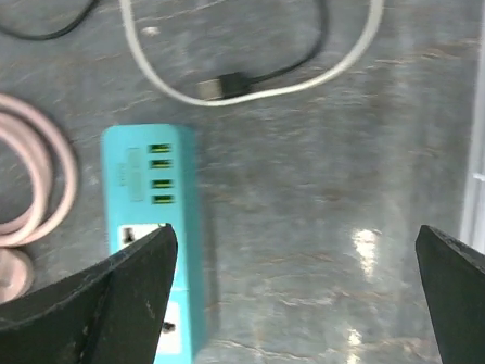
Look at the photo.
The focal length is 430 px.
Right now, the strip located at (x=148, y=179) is 14.7 cm from the gripper tips.
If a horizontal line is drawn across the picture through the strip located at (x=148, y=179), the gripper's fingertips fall below it.
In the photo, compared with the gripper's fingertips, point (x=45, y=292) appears lower.
